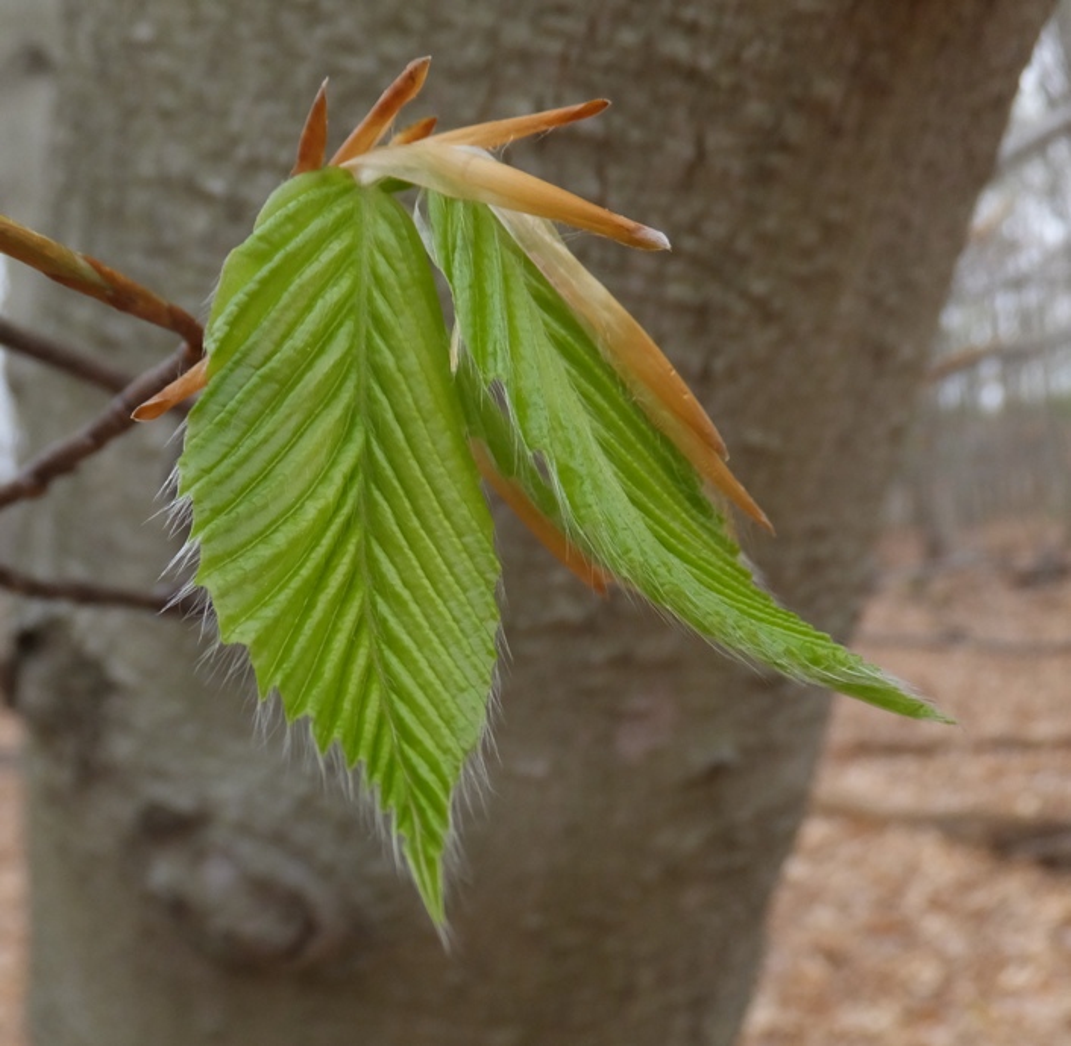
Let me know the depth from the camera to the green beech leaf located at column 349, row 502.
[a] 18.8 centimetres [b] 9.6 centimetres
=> [b]
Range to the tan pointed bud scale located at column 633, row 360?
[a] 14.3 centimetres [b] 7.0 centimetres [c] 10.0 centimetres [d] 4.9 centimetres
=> [c]
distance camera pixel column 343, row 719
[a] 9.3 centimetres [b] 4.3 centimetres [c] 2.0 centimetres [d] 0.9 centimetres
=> [a]
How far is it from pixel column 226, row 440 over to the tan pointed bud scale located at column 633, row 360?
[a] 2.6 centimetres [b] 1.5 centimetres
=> [a]
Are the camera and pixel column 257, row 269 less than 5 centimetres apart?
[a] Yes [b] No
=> [b]
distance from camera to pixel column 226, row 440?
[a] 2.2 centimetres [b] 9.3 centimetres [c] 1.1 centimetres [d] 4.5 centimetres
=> [b]
